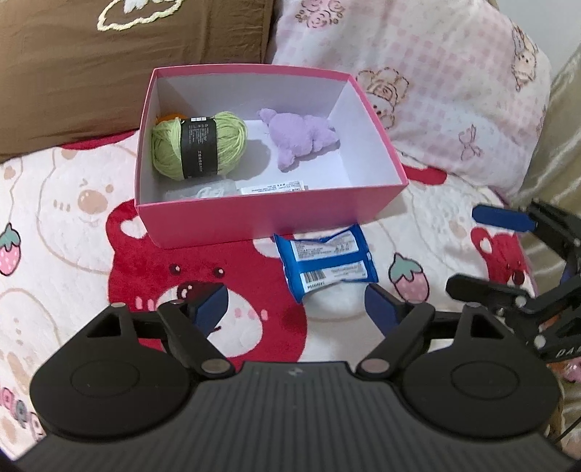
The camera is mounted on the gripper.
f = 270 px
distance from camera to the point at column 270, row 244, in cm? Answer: 33.0cm
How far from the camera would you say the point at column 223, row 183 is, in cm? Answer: 33.8cm
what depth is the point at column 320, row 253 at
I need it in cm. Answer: 31.4cm
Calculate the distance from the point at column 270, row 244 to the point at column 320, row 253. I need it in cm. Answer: 6.2cm
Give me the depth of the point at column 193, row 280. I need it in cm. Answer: 28.3cm
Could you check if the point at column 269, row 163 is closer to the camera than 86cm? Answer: yes
